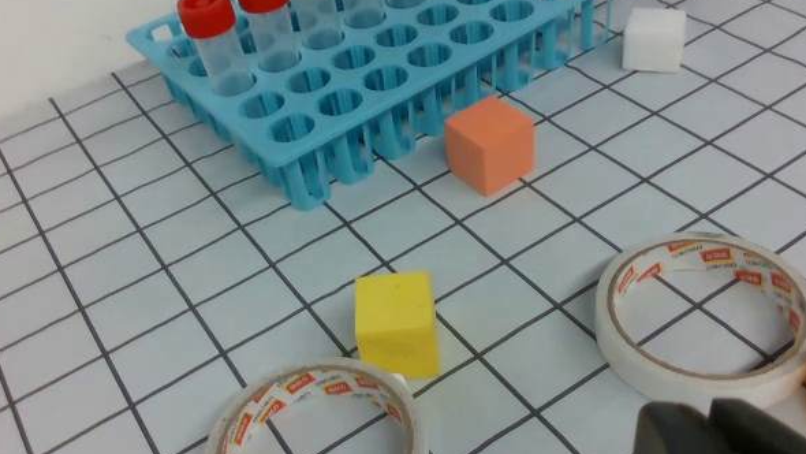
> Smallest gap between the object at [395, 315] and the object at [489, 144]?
9.8 cm
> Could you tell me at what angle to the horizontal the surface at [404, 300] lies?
1 deg
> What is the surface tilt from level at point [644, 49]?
86 deg
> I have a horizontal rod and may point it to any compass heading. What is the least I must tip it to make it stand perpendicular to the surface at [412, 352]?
1 deg
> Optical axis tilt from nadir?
49 deg
